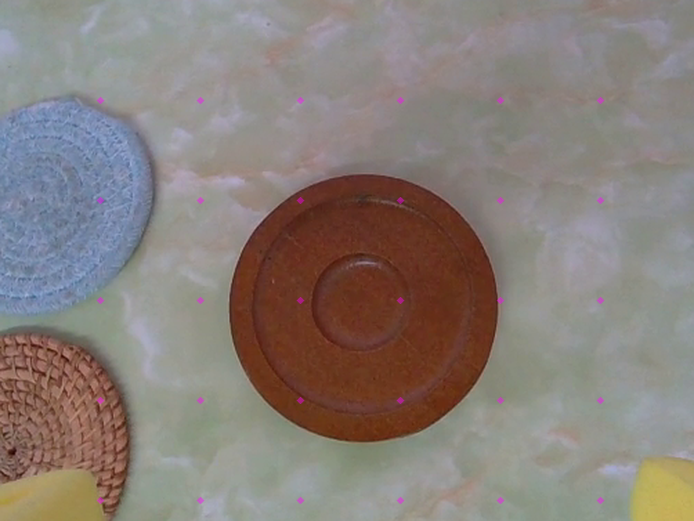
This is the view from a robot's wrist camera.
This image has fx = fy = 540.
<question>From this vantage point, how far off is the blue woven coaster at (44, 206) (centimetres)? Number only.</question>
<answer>25.4</answer>
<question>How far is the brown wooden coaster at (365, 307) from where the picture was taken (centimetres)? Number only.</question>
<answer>22.3</answer>
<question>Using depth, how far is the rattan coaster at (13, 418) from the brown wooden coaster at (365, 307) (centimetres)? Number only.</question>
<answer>16.3</answer>
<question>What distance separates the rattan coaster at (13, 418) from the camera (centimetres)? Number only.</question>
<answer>23.5</answer>
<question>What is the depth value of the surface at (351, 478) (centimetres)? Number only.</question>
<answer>21.3</answer>
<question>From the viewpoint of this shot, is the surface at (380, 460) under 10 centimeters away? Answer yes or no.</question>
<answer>No</answer>
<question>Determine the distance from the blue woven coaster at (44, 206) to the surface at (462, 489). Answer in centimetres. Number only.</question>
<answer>22.5</answer>
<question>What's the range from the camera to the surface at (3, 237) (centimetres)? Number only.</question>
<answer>25.4</answer>
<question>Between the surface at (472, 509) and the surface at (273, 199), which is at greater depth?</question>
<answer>surface at (273, 199)</answer>
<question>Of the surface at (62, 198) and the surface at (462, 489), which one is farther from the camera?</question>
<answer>surface at (62, 198)</answer>
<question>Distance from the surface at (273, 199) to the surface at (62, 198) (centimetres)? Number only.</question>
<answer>10.0</answer>
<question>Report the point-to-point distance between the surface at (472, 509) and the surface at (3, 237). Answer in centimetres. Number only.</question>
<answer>24.1</answer>
